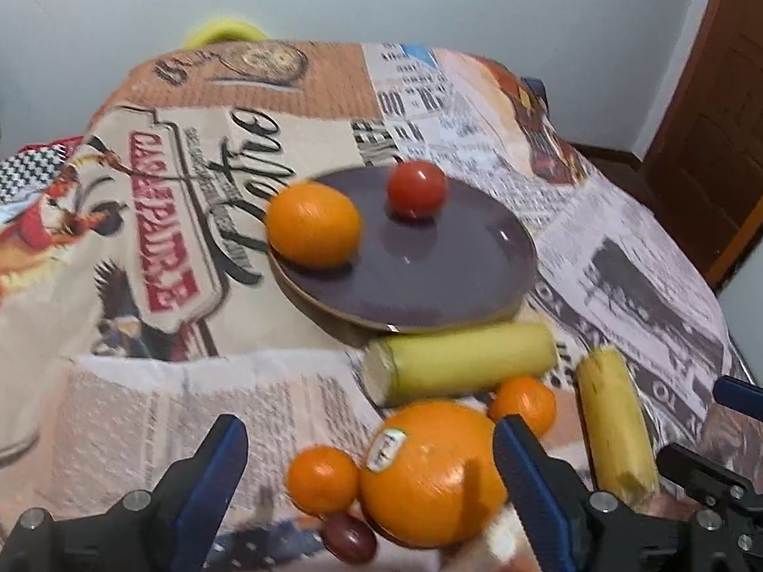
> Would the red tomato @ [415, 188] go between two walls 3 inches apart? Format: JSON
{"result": true}
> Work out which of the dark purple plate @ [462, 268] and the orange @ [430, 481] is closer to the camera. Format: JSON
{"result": "orange"}
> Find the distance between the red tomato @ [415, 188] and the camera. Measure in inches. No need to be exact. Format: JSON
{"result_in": 11}
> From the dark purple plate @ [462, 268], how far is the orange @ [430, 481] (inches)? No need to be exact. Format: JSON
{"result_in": 7}
